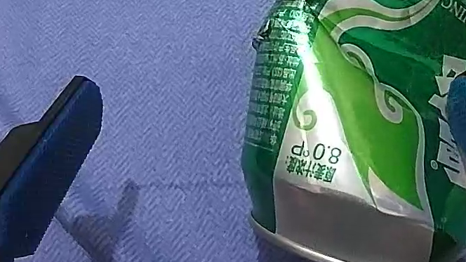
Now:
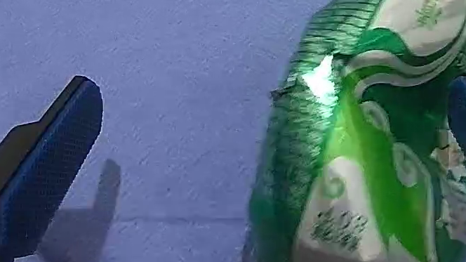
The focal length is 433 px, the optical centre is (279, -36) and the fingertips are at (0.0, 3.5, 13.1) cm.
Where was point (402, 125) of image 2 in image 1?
[386, 67]
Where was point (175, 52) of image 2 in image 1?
[185, 37]
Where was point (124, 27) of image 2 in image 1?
[140, 19]
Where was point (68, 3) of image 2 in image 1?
[91, 2]
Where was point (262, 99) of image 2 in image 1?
[251, 56]
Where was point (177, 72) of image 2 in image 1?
[186, 55]
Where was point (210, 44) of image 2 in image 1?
[216, 28]
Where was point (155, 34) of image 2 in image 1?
[168, 23]
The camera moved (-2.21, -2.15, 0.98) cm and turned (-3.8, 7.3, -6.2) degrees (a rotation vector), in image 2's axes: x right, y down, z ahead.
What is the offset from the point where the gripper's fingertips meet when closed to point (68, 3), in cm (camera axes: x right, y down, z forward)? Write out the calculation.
Same point in image 1: (91, 2)
Lens distortion: large, but it has little effect on this depth
With the camera's turn undone = (91, 2) rotated by (3.8, -7.3, 6.2) degrees = (20, -50)
Parallax in y = -50 − 3 = -53 px
Pixels from centre = -50 − (-36) = -14 px
Depth = (focal length × move down − pixels from centre × move ahead) / parallax = (433 × (-2.15) − (-14) × 0.98) / (-53) = (-930.95 − (-13.72)) / (-53) = -917.23 / (-53) = 17.3 cm
Right of the camera ≈ -9.2 cm
Down from the camera ≈ 1.7 cm
Offset = (right, down, depth) − fingertips = (-9.2, 1.7, 17.3) − (0.0, 3.5, 13.1) = (-9.2, -1.8, 4.2) cm
Would closing now pinch that exact spot? no
